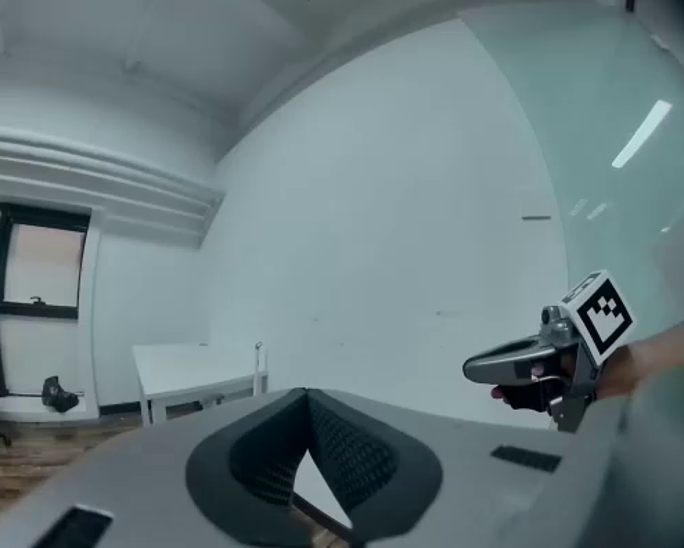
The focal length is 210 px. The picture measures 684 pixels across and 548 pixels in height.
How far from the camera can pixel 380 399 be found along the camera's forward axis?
68.6cm

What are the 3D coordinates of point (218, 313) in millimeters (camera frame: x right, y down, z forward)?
(-948, 301, 1412)

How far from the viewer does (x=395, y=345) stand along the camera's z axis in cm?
69.5

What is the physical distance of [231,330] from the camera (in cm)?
127.0

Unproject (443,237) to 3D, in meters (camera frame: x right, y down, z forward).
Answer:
(0.332, -0.120, 0.663)

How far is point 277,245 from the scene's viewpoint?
3.636 feet

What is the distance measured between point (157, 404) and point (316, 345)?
72.0 centimetres

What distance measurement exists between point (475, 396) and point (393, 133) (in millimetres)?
1003

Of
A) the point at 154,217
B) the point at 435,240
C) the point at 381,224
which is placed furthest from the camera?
the point at 154,217

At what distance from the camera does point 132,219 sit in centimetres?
127.6

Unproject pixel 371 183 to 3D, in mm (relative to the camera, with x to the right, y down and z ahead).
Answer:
(128, -372, 836)

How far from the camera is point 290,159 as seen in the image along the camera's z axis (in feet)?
3.845

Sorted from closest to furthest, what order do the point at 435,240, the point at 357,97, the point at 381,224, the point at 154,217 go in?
the point at 435,240, the point at 381,224, the point at 357,97, the point at 154,217

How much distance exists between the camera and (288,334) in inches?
38.28

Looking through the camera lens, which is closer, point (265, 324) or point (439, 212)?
point (439, 212)

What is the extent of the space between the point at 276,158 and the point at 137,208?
139.2cm

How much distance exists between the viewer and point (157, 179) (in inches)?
47.83

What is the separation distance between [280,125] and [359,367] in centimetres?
162.8

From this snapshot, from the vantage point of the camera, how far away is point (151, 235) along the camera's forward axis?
1.433 meters

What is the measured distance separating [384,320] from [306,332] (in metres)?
0.371

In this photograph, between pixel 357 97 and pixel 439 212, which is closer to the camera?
pixel 439 212

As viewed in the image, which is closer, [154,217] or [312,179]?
[312,179]

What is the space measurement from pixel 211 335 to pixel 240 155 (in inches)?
63.13
